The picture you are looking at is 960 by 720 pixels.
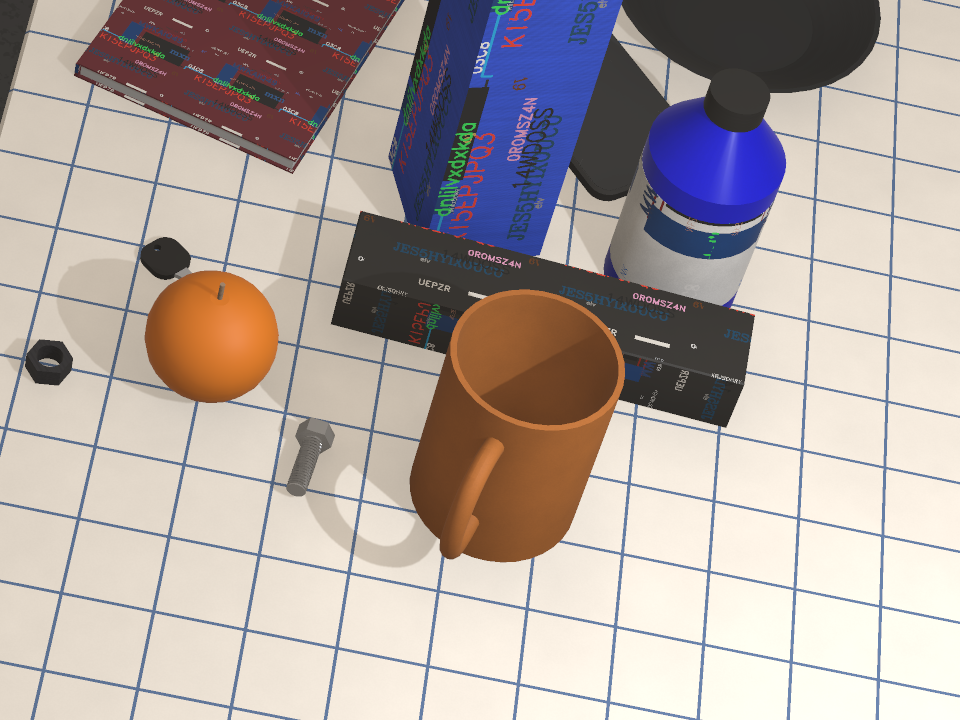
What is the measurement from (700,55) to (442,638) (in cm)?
42.1

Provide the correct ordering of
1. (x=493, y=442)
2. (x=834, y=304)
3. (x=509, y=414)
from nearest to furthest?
(x=493, y=442) < (x=509, y=414) < (x=834, y=304)

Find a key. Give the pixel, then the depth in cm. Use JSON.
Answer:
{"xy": [166, 259], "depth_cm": 160.2}

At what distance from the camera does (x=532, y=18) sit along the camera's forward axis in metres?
1.507

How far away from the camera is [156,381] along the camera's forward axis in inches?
61.35

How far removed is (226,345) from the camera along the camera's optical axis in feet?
4.970

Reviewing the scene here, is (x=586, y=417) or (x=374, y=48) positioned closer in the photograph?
(x=586, y=417)

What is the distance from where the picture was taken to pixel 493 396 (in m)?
1.559

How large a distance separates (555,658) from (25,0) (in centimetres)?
163.3

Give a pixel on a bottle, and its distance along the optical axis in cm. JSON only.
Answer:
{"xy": [701, 193], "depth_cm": 156.5}

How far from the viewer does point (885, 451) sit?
1621 mm

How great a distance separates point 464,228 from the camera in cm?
162.2

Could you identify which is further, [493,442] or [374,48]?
[374,48]

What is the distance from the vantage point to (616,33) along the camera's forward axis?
69.60 inches

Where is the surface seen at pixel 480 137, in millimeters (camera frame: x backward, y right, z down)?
(-1568, 0, -108)

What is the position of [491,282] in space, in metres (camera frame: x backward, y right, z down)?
(-1.590, 0.006, -0.038)

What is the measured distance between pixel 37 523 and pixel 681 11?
0.505 metres

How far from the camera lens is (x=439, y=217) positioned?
1610mm

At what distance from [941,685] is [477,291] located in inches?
11.58
